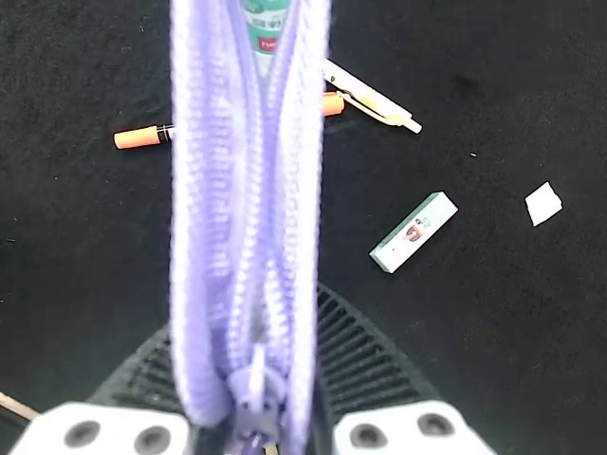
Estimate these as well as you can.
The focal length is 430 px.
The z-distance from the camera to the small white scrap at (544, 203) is 29.5 cm.
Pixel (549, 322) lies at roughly 29.6 cm from the camera.
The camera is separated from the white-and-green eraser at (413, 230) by 27.6 cm.
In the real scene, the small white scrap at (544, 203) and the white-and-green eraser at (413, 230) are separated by 9.8 cm, point to point.
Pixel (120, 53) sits 26.7 cm from the camera.
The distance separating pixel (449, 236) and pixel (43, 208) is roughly 26.1 cm.
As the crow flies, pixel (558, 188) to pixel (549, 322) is 9.3 cm.
